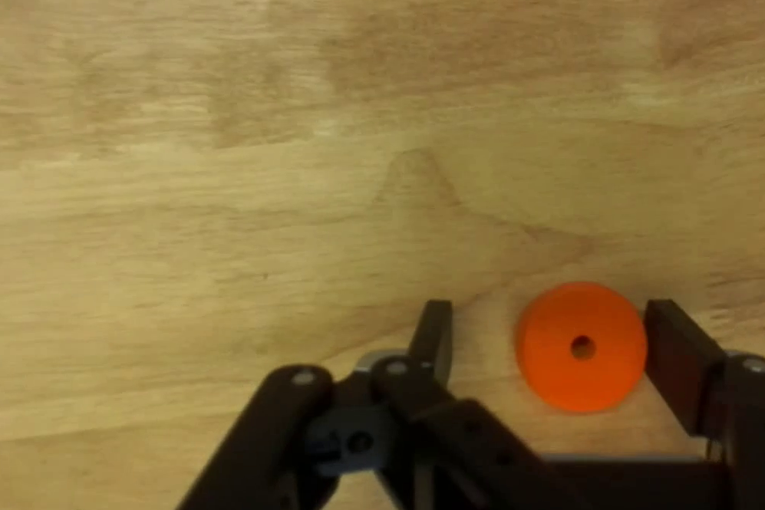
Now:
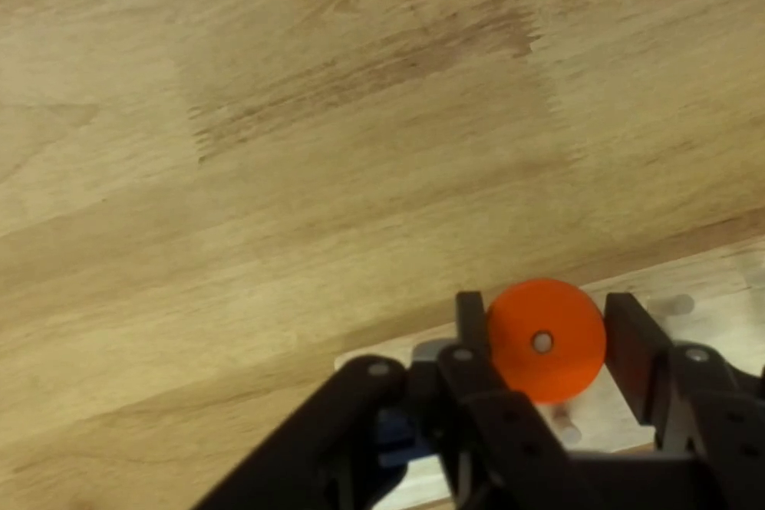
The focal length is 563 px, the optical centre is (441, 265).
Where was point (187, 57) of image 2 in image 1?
[714, 205]
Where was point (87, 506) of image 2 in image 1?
out of view
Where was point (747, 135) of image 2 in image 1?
out of view
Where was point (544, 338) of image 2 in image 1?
moved
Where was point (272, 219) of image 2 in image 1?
out of view
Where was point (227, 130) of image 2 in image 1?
[751, 312]
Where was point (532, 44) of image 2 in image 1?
out of view
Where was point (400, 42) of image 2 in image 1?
out of view
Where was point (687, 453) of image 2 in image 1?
on the gripper
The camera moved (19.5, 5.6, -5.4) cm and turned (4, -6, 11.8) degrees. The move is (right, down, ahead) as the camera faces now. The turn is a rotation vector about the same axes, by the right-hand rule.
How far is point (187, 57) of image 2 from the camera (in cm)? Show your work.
Match in image 1: (714, 205)
Lens distortion: small
Corrected for the turn = (714, 205) rotated by (-4, 6, -11.8) degrees = (772, 179)
Shift in x = 772 - 187 = 585 px
Pixels from centre = 772 - 441 = 331 px
Depth = (focal length × move right - pixels from centre × move ahead) / shift = (563 × 19.5 - 331 × (-5.4)) / 585 = (10978.5 - (-1787.4)) / 585 = 12765.9 / 585 = 21.8 cm
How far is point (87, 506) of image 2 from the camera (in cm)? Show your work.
Match in image 1: out of view, so can't triangulate
Depth ≈ 20.3 cm
